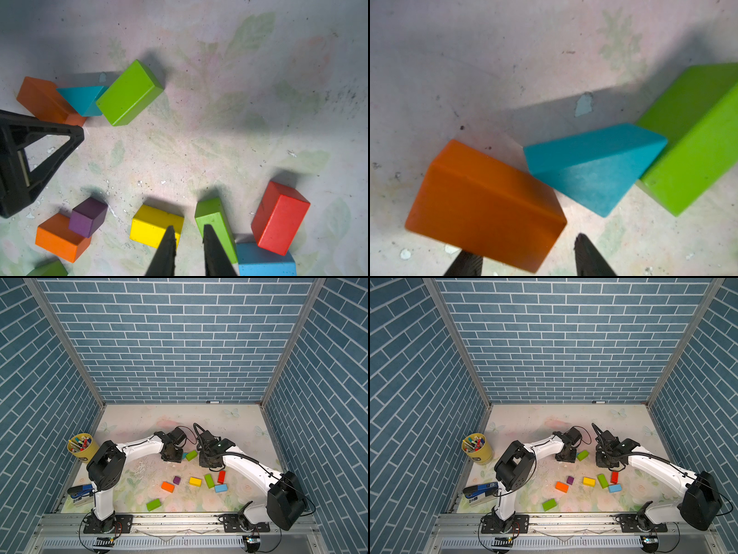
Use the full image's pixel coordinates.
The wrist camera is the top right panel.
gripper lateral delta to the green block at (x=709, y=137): Right: 7.0 cm.
